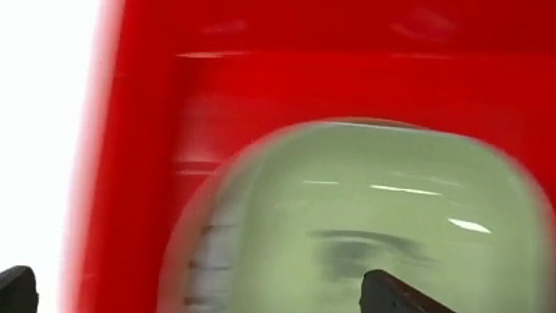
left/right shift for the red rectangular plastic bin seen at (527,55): Right: 19.7 cm
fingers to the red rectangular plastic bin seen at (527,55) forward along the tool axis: 21.8 cm
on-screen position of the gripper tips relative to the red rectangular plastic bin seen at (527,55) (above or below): Below
